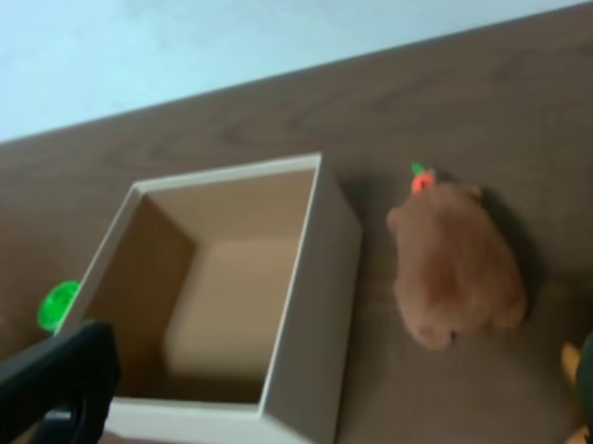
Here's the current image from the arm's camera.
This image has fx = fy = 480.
Compared to the white box at (241, 232), is the brown plush at (458, 284) more to the left or to the right in this photo?
Options: right | left
right

The brown plush at (458, 284) narrower than 100 mm?
Options: Yes | No
Yes

With the camera as the reference point, is the white box at (241, 232) closer or farther than the brown plush at (458, 284)?
Options: farther | closer
farther

